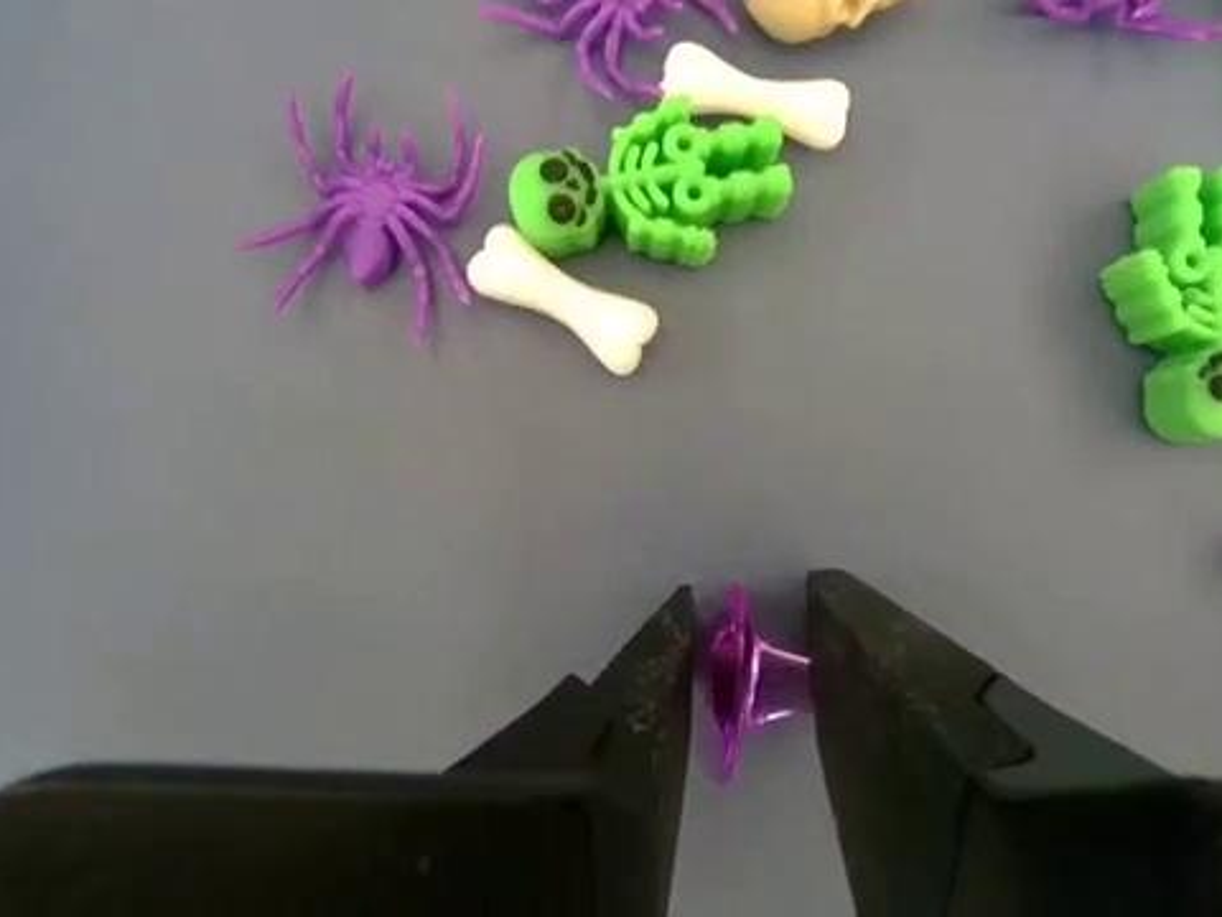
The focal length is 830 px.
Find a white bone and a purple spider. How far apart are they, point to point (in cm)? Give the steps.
White bone: pixel (515, 276), depth ~ 10.3 cm
Purple spider: pixel (383, 212), depth ~ 10.4 cm
Difference across the image ~ 1.9 cm
Depth difference = 10.4 - 10.3 = 0.1 cm
Total distance = sqrt(difference across the image**2 + depth difference**2) = sqrt(1.9**2 + 0.1**2) = 1.9 cm
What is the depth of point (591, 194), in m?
0.100
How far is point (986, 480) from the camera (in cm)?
11.0
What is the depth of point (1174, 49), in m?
0.111
